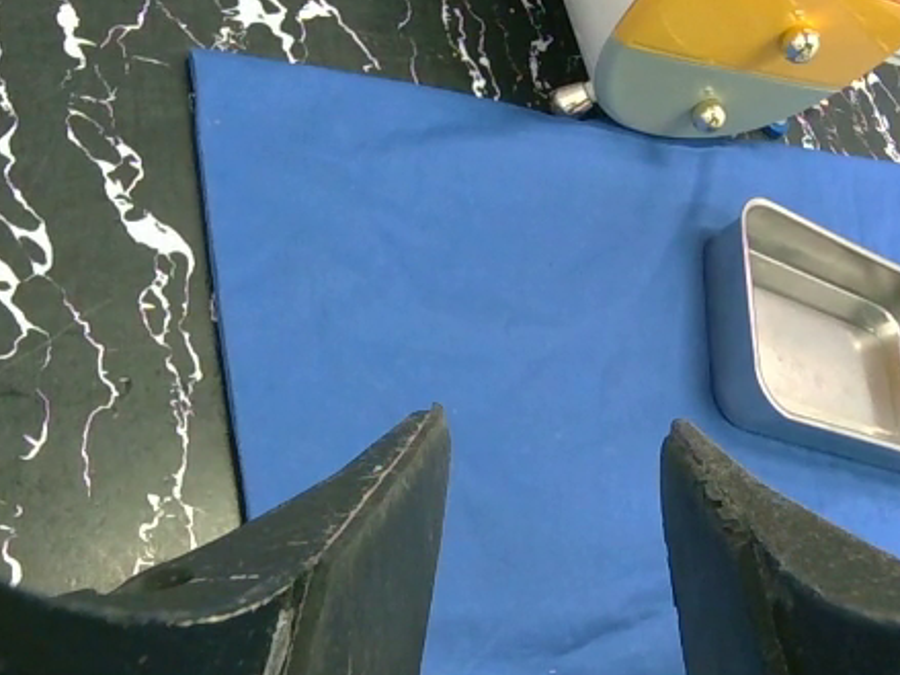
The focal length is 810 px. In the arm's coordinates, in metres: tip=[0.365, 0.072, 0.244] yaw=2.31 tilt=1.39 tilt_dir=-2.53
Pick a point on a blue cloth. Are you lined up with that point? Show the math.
Blue cloth: at (421, 247)
Spot straight below the gripper: (230, 595)
Offset right in the image ≈ 0.064 m
Offset up in the image ≈ 0.185 m
Image right, in the arm's axes = (cos(yaw), sin(yaw)) = (cos(2.31), sin(2.31)) = (-0.674, 0.739)
Image up, in the arm's axes = (-sin(yaw), cos(yaw)) = (-0.739, -0.674)
Move = offset right · image right + offset up · image up = 0.064 · (-0.674, 0.739) + 0.185 · (-0.739, -0.674) = (-0.180, -0.077) m
Goal = tip + move = (0.365, 0.072) + (-0.180, -0.077) = (0.185, -0.005) m
Length of the move = √((-0.180)² + (-0.077)²) = 0.196 m
Lined up (within 0.02 m)? 0.196 ≥ 0.02, so no
